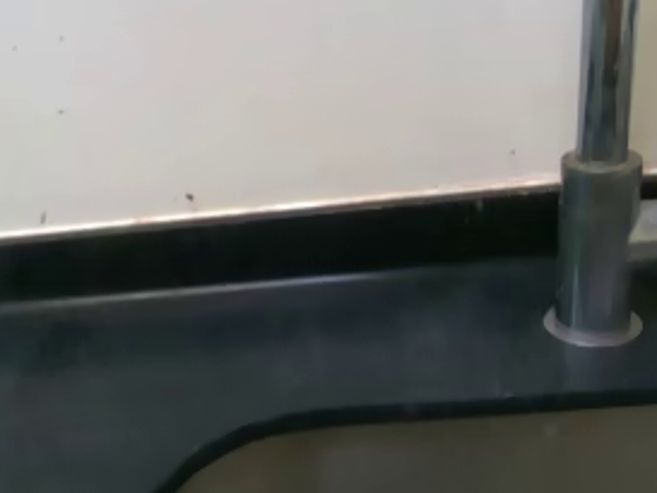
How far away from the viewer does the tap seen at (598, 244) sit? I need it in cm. 39.0 cm
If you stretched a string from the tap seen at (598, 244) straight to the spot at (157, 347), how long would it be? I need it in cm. 23.1 cm
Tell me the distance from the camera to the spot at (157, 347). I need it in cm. 41.9 cm
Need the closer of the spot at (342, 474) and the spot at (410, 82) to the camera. The spot at (342, 474)
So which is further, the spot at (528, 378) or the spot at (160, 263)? The spot at (160, 263)
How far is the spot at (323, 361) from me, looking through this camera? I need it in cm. 39.4 cm
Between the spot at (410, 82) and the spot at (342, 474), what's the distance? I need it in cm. 25.1 cm
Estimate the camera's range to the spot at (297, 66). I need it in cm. 48.6 cm
